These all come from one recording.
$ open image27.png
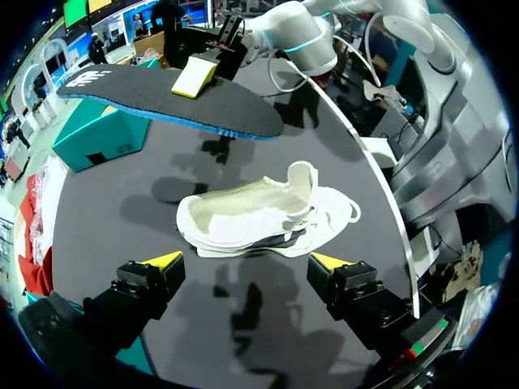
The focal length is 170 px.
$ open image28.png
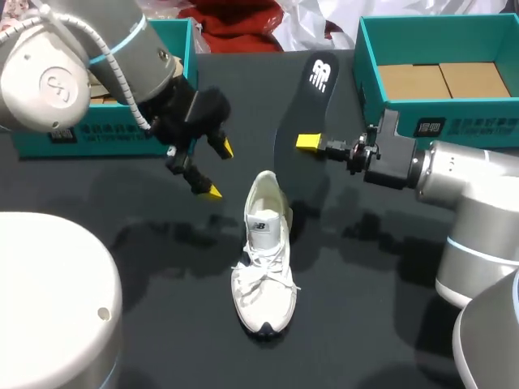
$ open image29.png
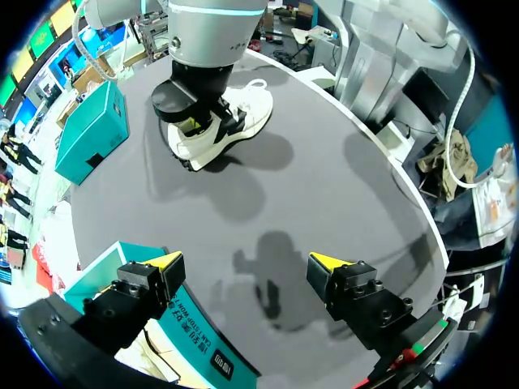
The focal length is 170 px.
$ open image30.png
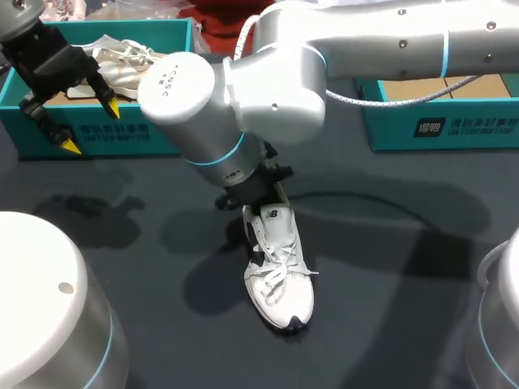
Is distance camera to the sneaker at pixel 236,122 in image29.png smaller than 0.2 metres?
no

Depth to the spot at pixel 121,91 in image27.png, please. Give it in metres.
Looks like 0.085 metres.

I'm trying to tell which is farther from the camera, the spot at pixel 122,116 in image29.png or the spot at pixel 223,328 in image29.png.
I think the spot at pixel 122,116 in image29.png.

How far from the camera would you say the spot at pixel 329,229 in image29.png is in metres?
Approximately 0.326 metres.

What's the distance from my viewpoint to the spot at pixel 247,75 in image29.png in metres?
0.518 metres, roughly.

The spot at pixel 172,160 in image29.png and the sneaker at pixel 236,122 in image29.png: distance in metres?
0.189 metres or so.

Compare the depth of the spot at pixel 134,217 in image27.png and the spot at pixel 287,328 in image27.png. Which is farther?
The spot at pixel 134,217 in image27.png sits farther back.

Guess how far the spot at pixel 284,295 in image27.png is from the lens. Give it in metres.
It's about 0.250 metres away.

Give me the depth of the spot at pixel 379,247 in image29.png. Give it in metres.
Around 0.302 metres.

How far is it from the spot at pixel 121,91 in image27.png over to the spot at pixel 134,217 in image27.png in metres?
The distance is about 0.284 metres.

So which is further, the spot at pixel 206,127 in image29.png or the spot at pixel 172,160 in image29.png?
I think the spot at pixel 172,160 in image29.png.

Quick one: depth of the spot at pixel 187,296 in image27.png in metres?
It's about 0.238 metres away.

